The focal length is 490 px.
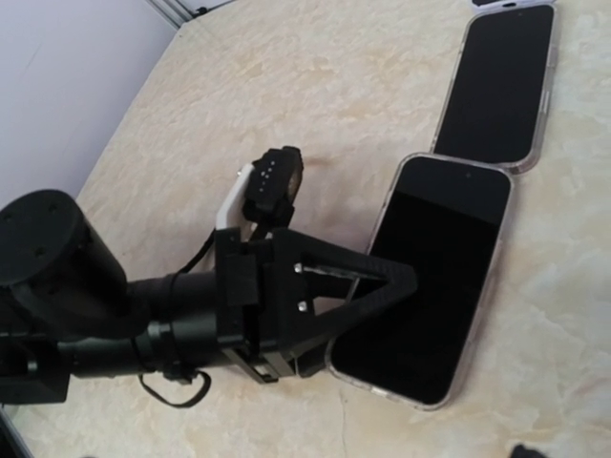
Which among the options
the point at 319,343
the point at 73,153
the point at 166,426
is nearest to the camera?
the point at 319,343

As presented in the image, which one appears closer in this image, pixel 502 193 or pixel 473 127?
pixel 502 193

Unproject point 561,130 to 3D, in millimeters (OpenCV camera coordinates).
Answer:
(165, -63, 282)

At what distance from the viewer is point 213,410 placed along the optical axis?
0.347m

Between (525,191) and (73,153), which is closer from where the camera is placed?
(525,191)

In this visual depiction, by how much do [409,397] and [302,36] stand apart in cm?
43.3

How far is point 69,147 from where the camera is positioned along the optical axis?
0.771 metres

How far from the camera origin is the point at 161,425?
372 mm

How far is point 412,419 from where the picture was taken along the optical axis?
0.255 meters

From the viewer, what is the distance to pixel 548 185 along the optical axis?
272 mm

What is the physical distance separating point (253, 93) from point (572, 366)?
439 mm

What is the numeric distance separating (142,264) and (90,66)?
0.464 meters

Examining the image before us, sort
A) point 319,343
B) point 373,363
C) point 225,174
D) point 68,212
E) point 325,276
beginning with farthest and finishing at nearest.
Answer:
point 225,174, point 325,276, point 373,363, point 319,343, point 68,212

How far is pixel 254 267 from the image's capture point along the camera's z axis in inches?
9.46

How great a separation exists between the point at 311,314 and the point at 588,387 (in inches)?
5.55

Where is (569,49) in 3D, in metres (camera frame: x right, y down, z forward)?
(0.190, -0.127, 0.306)

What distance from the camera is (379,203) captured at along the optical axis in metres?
0.348

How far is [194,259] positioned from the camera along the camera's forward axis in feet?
1.427

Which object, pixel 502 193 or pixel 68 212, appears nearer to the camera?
pixel 68 212

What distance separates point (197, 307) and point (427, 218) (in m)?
0.149

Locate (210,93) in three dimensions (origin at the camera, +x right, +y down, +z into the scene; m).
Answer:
(-0.118, -0.177, 0.618)

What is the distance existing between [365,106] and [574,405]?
0.949 ft

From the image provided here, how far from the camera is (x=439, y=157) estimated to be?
1.031 feet
